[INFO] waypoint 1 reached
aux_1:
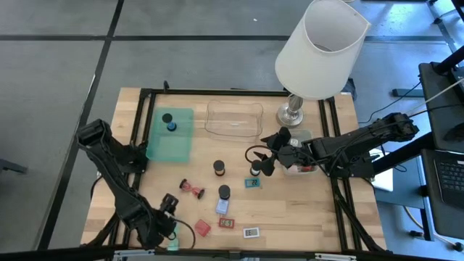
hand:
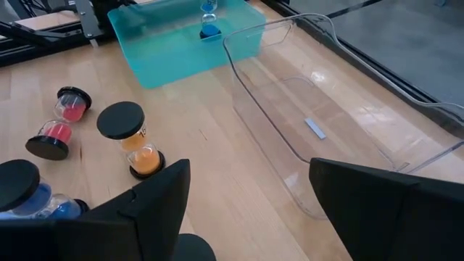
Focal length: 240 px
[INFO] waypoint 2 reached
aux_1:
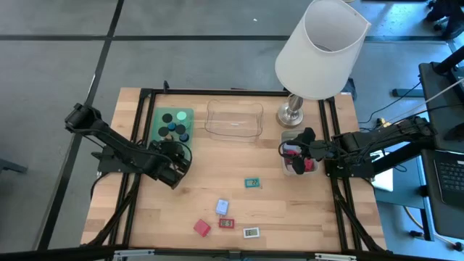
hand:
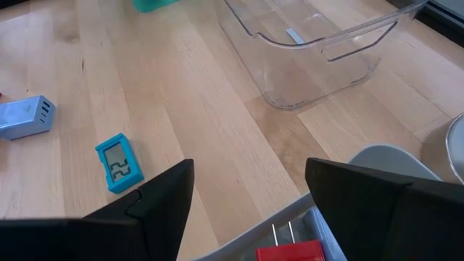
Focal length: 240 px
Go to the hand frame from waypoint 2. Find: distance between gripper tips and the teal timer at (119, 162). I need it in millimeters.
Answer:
approx. 208 mm
